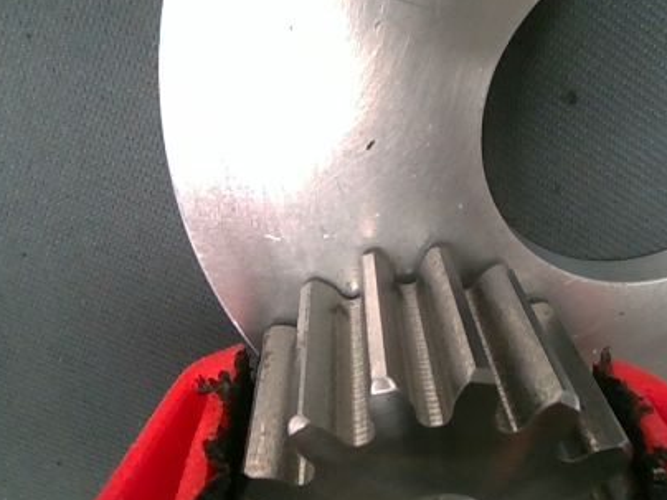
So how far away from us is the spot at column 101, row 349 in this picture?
11.1 centimeters
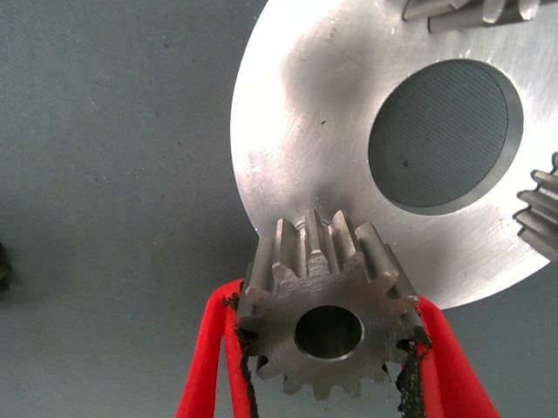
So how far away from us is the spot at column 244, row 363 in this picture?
7.3 centimeters
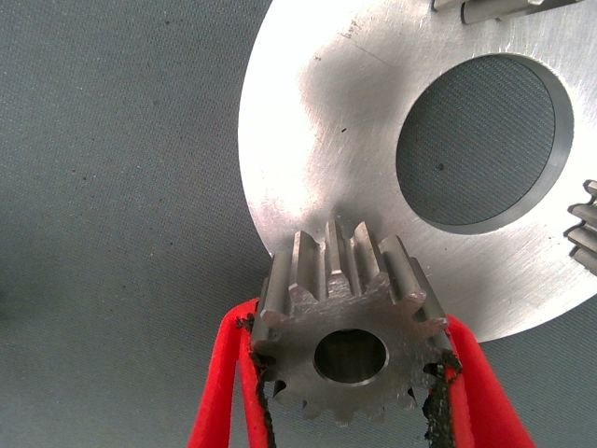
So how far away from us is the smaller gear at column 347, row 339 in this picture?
8.4 centimeters
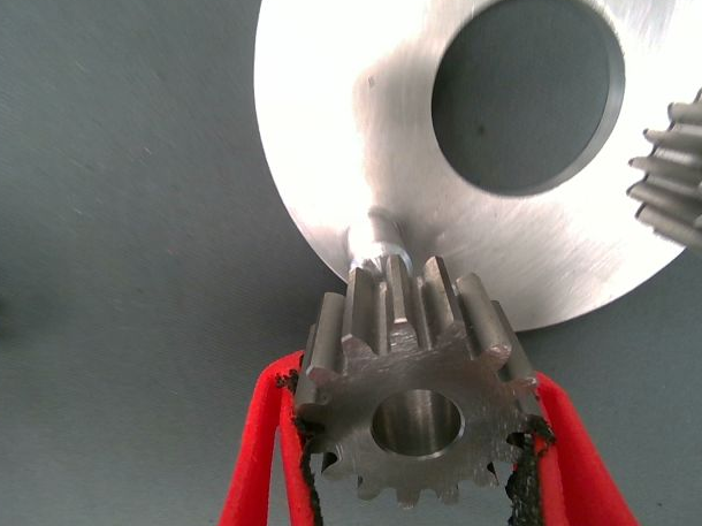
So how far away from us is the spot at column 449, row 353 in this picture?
7.2 centimeters
